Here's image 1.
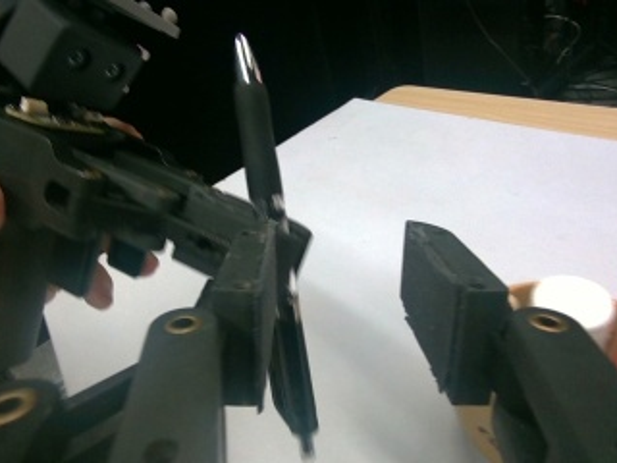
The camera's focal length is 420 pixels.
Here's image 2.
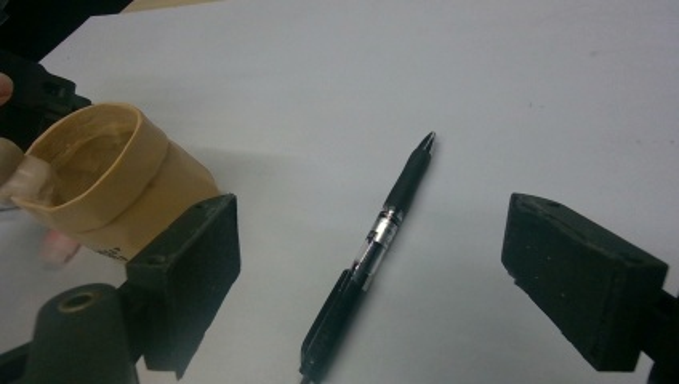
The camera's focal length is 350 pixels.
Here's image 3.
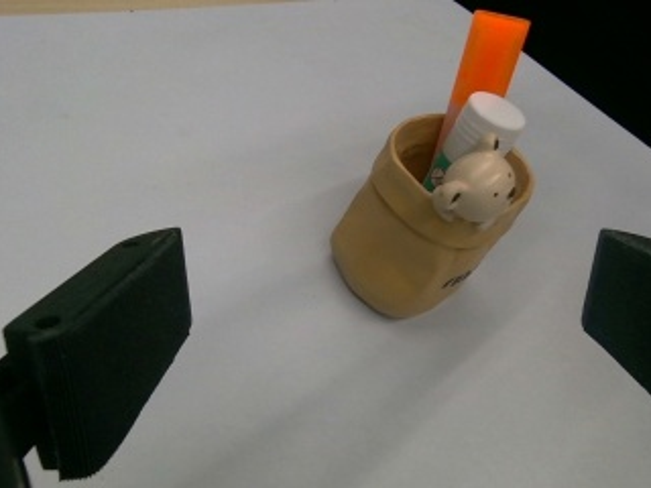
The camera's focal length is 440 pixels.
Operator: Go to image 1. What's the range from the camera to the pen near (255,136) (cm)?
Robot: 14.2
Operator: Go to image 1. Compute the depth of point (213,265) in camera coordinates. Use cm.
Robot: 13.8
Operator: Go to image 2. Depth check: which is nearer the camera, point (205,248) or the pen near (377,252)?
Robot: point (205,248)
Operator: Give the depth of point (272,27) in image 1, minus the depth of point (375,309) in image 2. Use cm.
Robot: 119.4
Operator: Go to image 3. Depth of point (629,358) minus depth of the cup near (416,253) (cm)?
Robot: -10.8
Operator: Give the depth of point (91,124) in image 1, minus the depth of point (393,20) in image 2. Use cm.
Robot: -11.3
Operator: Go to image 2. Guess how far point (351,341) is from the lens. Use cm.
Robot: 15.0
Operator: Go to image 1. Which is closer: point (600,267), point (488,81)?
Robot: point (600,267)
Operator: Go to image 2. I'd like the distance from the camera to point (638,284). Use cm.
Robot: 6.1
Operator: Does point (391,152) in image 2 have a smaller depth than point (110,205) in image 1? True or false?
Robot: false
